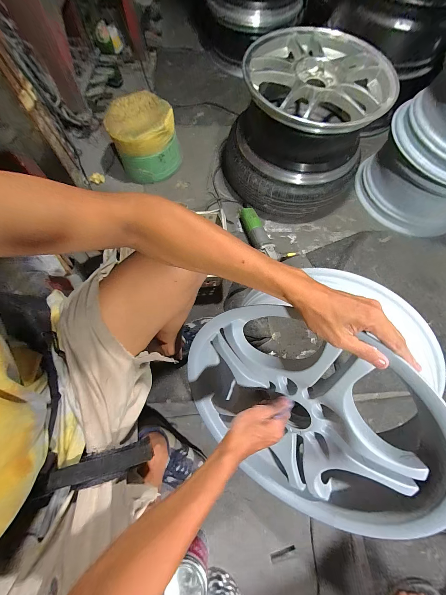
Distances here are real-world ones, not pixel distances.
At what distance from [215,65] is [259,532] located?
2096 millimetres

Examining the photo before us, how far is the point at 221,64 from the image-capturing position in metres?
1.361

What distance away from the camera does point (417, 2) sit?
76.3 cm

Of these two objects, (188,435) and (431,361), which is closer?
(431,361)

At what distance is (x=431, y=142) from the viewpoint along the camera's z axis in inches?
31.66

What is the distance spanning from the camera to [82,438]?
0.345 m

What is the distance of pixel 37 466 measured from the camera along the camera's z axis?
263 mm

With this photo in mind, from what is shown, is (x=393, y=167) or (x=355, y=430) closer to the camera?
(x=355, y=430)

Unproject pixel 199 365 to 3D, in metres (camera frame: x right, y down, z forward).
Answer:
(-0.052, 0.149, 0.517)

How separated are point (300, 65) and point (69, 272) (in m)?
0.966

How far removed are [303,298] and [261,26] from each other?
157.2 cm

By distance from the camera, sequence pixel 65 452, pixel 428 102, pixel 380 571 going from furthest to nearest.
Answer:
pixel 428 102 > pixel 380 571 > pixel 65 452

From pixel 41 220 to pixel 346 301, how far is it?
0.322 m

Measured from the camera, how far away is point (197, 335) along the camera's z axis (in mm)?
461

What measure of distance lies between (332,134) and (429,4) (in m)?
0.595

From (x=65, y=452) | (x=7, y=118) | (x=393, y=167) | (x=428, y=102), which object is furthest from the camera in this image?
(x=393, y=167)

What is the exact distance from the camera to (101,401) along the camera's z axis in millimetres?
380

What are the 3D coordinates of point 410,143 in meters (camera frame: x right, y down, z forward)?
(0.676, -0.556, 0.850)

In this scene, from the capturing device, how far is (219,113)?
119.9 centimetres

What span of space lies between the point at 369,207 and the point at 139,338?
1152 millimetres

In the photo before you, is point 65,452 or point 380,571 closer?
point 65,452

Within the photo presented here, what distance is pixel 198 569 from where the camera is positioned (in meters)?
0.482

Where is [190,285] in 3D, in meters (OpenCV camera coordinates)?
(-0.051, -0.018, 0.364)
